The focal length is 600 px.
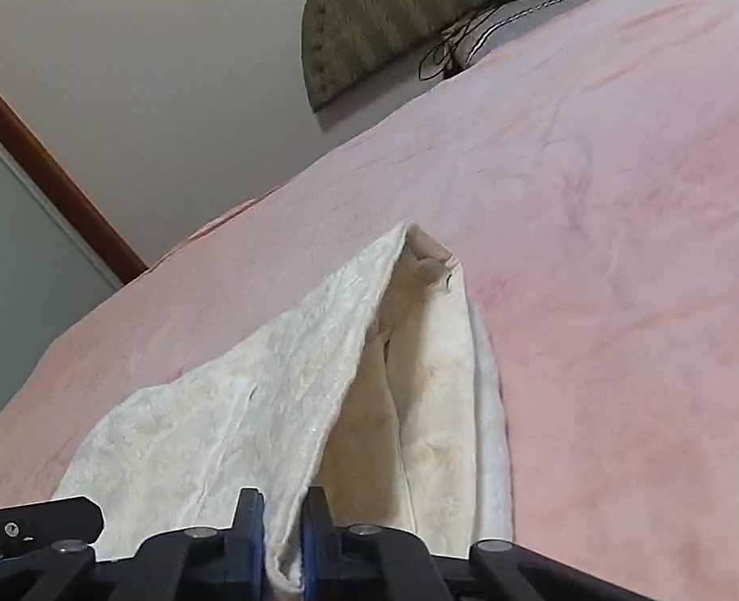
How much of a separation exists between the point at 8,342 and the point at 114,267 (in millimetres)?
536

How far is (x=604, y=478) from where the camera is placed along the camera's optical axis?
207 mm

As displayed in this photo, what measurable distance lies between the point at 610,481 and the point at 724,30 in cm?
46.2

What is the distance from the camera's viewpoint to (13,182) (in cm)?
149.0

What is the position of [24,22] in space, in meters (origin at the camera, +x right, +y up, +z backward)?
(-0.957, 0.838, -1.383)

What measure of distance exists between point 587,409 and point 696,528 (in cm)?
7.7

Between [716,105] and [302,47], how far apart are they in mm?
1225

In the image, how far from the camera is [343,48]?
139.6cm

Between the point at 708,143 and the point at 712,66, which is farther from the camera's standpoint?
the point at 712,66

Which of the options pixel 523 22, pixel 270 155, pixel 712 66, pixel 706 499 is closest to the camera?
pixel 706 499

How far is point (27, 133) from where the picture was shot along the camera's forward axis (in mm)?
1542

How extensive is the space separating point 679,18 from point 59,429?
0.791 metres

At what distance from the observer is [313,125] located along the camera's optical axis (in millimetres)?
1537

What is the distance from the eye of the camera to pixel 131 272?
174.1 centimetres

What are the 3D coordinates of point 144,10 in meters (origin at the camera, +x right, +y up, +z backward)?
(-0.572, 0.793, -1.386)

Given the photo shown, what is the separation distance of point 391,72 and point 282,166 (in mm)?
398

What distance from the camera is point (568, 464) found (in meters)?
0.222

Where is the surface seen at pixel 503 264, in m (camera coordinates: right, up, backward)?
(0.084, 0.024, -0.369)

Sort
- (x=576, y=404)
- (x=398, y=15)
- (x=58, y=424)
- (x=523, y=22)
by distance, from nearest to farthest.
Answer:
(x=576, y=404) < (x=58, y=424) < (x=523, y=22) < (x=398, y=15)

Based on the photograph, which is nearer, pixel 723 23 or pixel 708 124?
pixel 708 124

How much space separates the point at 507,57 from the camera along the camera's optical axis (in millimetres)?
707

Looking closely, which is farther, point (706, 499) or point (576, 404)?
point (576, 404)

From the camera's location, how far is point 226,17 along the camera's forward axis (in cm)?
139.5
